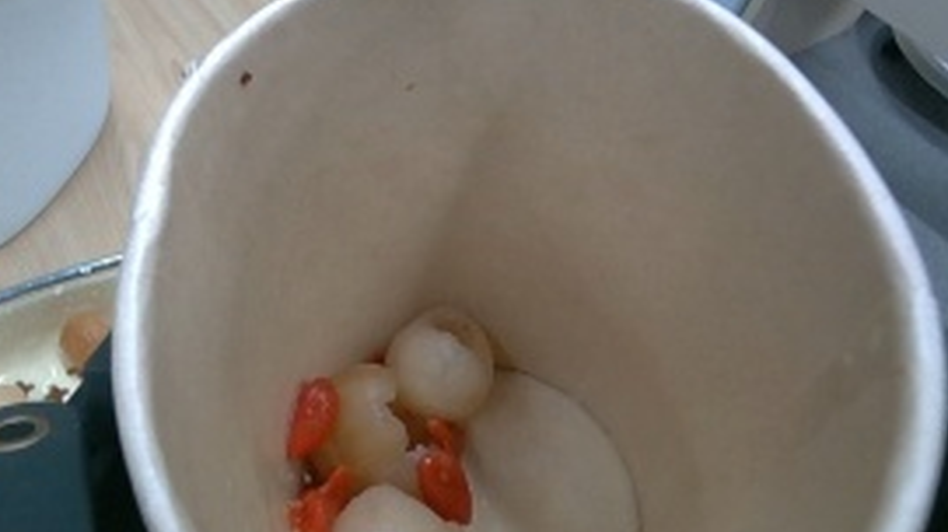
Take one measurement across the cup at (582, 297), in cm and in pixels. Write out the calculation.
Actual size ≈ 7.3 cm
Opposite edges: (120, 297), (932, 297)
Size in the image = 932 − 120 = 812 px
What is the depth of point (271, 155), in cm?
9.3
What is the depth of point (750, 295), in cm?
9.2
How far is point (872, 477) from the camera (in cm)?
6.5
